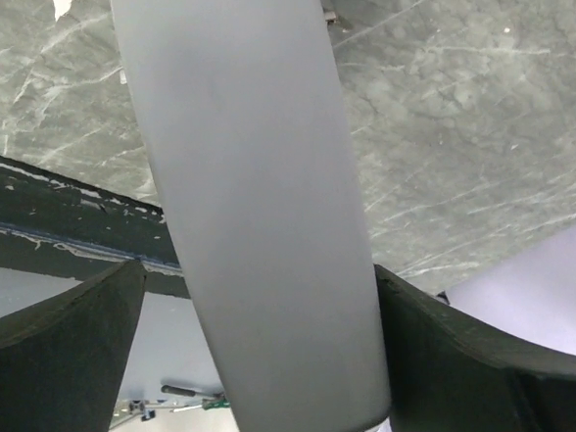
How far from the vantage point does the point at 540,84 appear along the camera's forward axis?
0.317 meters

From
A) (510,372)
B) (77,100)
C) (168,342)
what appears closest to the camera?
(510,372)

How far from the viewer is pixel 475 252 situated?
1.805ft

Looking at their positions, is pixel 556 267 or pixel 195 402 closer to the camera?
pixel 556 267

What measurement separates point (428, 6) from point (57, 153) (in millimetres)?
238

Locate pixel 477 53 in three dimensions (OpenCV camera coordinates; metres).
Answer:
(0.122, -0.105, 0.277)

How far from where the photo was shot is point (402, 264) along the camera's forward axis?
523 millimetres

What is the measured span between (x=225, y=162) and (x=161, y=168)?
0.016 m

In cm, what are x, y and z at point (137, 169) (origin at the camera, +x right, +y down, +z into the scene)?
(-10.4, -3.2, 28.9)

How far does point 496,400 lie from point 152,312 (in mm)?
446

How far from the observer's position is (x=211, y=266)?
104 millimetres

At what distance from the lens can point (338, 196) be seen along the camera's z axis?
0.358ft

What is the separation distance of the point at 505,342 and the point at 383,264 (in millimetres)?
441

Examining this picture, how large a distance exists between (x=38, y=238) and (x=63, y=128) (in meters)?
0.112

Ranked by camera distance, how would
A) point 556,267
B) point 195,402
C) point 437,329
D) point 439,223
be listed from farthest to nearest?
point 195,402, point 556,267, point 439,223, point 437,329

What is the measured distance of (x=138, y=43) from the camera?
0.331 ft

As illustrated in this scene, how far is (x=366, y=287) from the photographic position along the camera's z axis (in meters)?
0.113

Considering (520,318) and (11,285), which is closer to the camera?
(11,285)

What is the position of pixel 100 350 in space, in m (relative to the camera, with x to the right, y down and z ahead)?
(-0.051, 0.037, 0.112)

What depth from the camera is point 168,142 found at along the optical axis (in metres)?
0.102

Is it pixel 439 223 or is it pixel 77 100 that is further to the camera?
pixel 439 223

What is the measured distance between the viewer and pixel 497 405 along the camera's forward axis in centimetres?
6.5

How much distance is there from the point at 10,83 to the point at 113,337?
17.1cm
